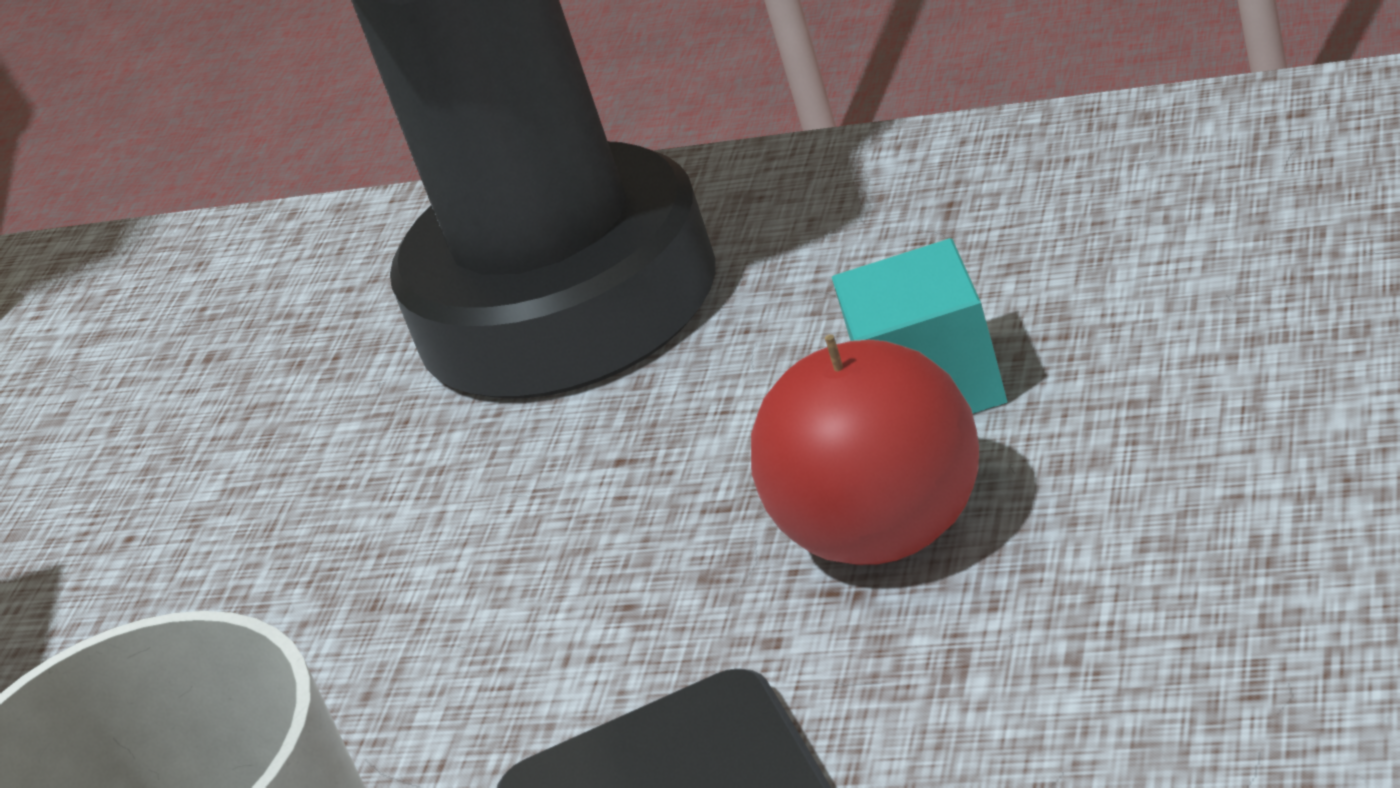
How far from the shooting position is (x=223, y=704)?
0.627 m

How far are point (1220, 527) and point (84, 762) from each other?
11.45 inches

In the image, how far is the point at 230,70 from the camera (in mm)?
2793

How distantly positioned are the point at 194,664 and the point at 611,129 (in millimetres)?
1867

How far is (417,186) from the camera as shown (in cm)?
96.9

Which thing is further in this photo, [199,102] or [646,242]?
[199,102]

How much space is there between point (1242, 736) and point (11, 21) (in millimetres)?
2640

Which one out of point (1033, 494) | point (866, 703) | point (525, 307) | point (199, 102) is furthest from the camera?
point (199, 102)

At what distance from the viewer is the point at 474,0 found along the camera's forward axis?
2.555 feet

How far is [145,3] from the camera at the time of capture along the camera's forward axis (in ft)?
9.836

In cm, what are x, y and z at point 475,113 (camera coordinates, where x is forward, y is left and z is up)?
(79.8, 6.6, 8.3)

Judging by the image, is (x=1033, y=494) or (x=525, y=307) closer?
(x=1033, y=494)

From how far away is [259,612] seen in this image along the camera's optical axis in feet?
2.575

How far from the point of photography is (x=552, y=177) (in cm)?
81.5

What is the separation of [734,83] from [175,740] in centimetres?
187.7

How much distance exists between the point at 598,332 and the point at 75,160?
2.005 metres

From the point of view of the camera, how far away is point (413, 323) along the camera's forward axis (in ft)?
2.761

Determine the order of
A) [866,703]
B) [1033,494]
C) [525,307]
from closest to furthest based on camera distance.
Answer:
[866,703], [1033,494], [525,307]

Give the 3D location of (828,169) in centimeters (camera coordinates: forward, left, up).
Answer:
(89.9, -4.3, 7.5)

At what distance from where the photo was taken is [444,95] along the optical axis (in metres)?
0.795

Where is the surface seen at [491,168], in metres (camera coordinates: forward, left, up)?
(0.808, 0.062, 0.067)

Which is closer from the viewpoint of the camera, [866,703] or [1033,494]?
[866,703]

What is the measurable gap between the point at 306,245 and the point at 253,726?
35.3cm
